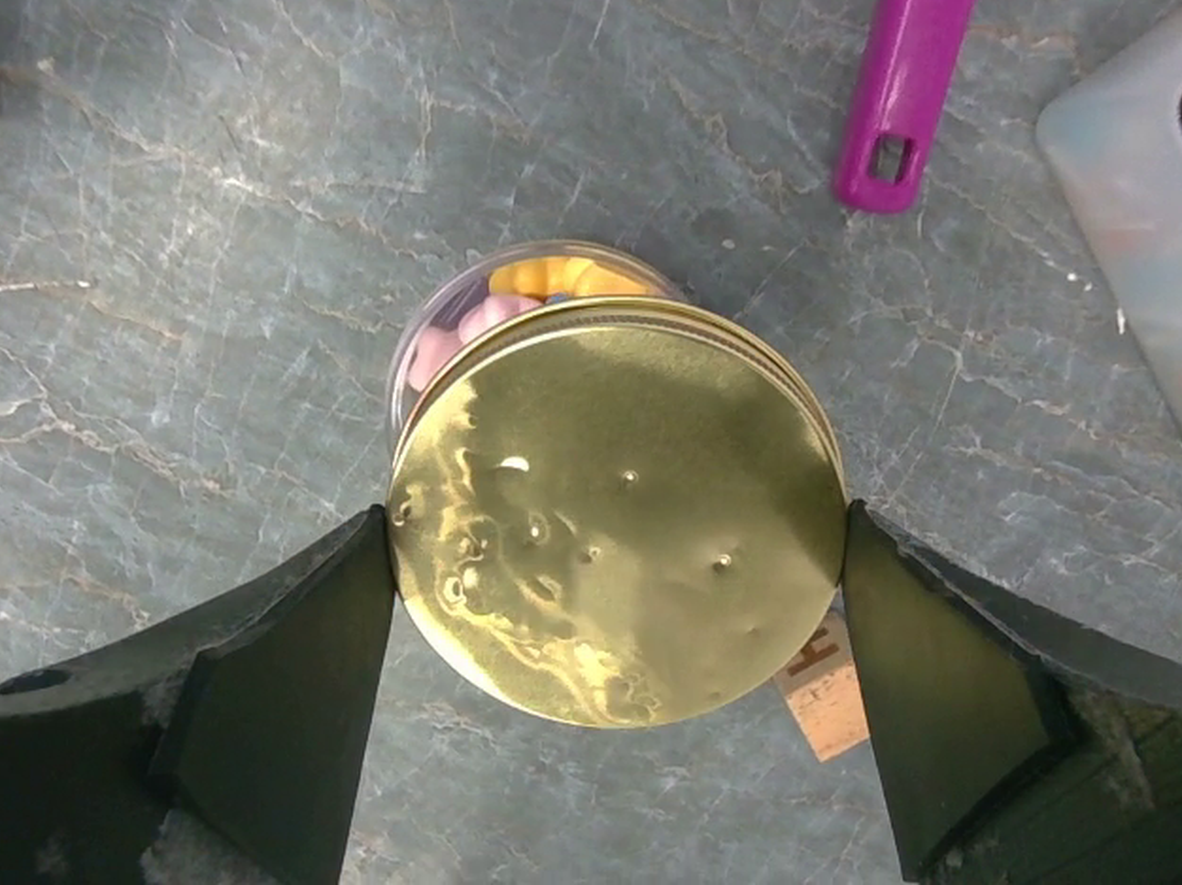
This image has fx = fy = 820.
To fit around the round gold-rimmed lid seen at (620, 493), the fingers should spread 7.9 centimeters.
